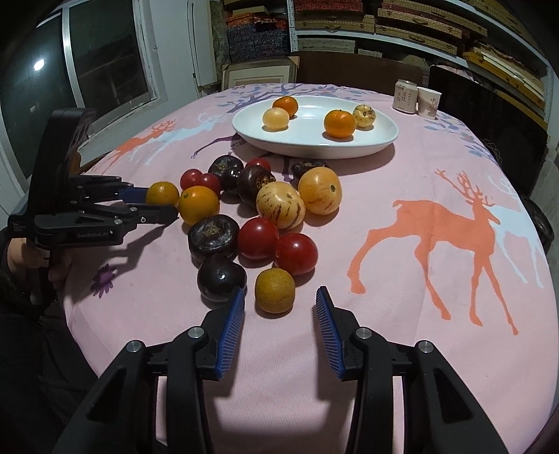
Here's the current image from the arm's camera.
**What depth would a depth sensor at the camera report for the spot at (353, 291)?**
Roughly 13.9 cm from the viewpoint.

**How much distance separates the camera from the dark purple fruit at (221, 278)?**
12.8 cm.

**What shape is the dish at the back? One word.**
Oval

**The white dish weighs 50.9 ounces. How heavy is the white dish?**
The white dish weighs 50.9 ounces.

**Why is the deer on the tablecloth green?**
It's orange, not green.

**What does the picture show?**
Black gripper fingers reach toward assorted round fruits on a pink patterned tablecloth, with a white dish and two cups behind them.

